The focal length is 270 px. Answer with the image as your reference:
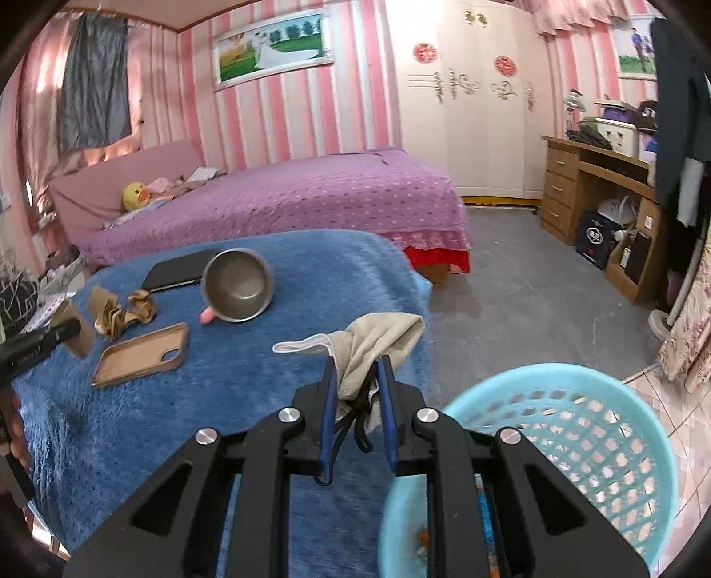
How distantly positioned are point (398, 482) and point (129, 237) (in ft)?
5.004

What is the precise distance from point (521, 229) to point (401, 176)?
1305 mm

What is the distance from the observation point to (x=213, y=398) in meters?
0.200

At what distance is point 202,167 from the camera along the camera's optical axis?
99.09 inches

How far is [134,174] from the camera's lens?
1558 millimetres

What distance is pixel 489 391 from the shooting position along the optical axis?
0.606 ft

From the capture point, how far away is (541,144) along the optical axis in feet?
6.142

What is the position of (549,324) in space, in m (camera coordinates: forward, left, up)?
(0.910, -0.783, -0.132)

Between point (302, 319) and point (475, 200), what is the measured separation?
2437mm

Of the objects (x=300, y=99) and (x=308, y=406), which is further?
(x=300, y=99)

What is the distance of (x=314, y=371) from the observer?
0.220m

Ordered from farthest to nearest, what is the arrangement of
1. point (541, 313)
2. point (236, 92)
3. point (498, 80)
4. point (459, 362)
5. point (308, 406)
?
point (236, 92)
point (498, 80)
point (541, 313)
point (459, 362)
point (308, 406)

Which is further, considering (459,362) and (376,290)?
(459,362)

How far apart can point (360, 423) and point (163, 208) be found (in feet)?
6.150

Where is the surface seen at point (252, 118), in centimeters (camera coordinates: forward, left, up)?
(235.9, 112.1, 186.8)

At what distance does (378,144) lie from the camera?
255.2 cm

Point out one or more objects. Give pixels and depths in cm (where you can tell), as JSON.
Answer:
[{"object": "crumpled beige cloth-like wad", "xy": [378, 343], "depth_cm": 12.9}, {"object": "blue mesh basket", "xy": [578, 445]}, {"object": "wooden desk", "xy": [600, 186]}]

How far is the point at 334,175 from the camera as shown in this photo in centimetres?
110.3
